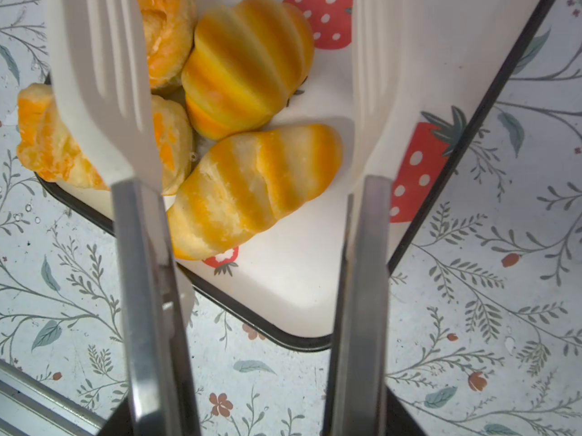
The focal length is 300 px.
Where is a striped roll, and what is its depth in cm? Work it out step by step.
Position in the image: (253, 186)
Edges: (225, 138), (274, 225)
Apparent size = sqrt((274 - 225)**2 + (225 - 138)**2) = 100 px
Actual size ~ 5.8 cm
Depth = focal length * actual size / apparent size = 300 * 5.8 / 100 = 17.4 cm
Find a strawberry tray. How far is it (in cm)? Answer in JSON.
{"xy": [300, 290], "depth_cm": 21.2}
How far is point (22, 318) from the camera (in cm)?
24.7
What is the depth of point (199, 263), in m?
0.214
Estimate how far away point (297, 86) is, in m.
0.193
